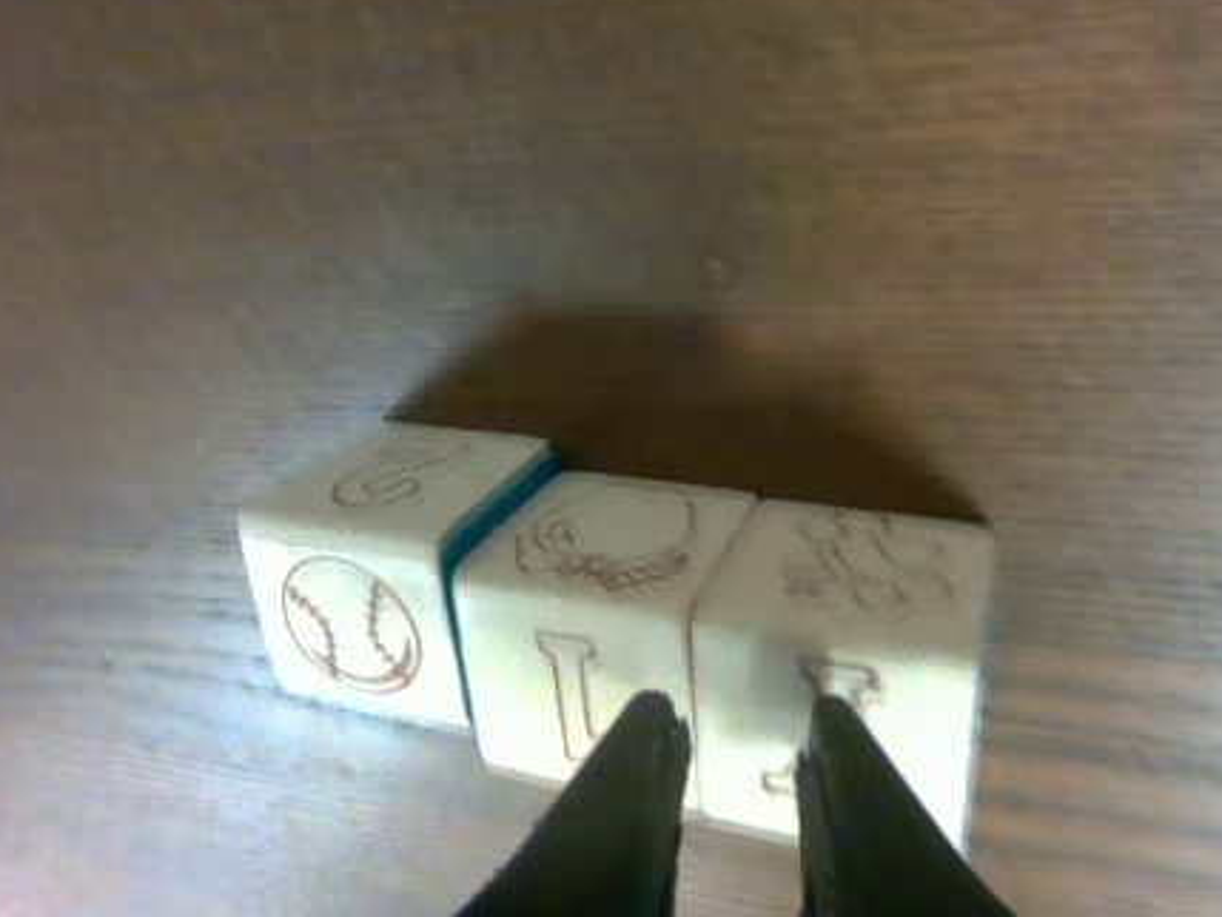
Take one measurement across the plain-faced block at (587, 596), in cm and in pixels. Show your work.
Real size ≈ 3.9 cm
Edges: (535, 778), (622, 480)
Size in pixels = sqrt((622 - 535)^2 + (778 - 480)^2) = 310 px
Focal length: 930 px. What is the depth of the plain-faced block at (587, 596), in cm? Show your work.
Depth = focal length * real size / size in pixels = 930 * 3.9 / 310 = 11.7 cm
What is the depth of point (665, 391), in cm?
12.7
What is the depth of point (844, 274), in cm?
11.3
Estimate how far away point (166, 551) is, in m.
0.171
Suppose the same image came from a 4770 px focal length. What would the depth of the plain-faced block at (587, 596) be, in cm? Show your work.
Depth = focal length * real size / size in pixels = 4770 * 3.9 / 310 = 60.0 cm
